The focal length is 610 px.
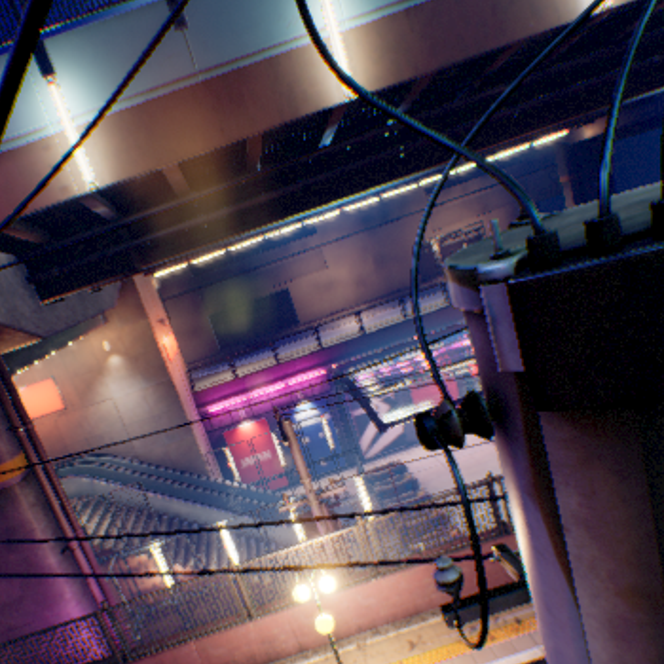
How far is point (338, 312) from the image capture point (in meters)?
54.6

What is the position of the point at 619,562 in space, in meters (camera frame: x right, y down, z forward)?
(0.73, 0.60, 1.56)

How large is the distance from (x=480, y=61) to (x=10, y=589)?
14943 mm

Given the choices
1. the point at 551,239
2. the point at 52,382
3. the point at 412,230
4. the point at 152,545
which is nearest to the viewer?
the point at 551,239

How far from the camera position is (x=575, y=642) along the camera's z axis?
1.74m

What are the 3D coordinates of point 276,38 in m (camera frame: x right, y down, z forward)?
(-1.10, -5.13, 11.85)

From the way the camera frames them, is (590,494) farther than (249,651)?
No

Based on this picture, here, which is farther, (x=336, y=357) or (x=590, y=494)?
(x=336, y=357)

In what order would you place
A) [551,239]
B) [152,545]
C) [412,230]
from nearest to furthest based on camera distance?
[551,239] → [152,545] → [412,230]

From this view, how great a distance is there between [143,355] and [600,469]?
92.9 feet

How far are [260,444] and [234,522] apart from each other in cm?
870

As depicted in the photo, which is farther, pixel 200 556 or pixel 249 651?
pixel 200 556

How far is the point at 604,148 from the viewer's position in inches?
51.6

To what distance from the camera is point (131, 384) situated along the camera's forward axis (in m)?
28.2

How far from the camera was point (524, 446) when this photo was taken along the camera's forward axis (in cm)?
166

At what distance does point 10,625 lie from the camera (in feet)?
37.7

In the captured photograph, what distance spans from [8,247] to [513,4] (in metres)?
11.9

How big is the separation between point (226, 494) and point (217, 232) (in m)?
15.8

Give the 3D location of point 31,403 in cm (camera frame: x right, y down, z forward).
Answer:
(-1428, 340, 2727)

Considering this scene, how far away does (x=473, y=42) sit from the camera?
1250 centimetres

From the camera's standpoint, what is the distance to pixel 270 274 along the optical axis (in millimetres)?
53783

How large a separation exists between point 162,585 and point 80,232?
1305 cm

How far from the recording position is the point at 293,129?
1404 cm
